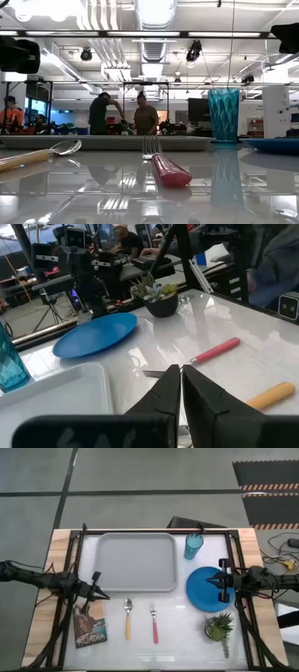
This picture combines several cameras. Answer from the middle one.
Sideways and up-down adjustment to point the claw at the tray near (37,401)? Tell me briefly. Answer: That's 0.225 m left and 0.163 m down.
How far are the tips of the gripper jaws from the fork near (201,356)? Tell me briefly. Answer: Close to 0.226 m.
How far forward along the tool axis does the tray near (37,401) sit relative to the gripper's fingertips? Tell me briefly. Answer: Looks like 0.186 m.
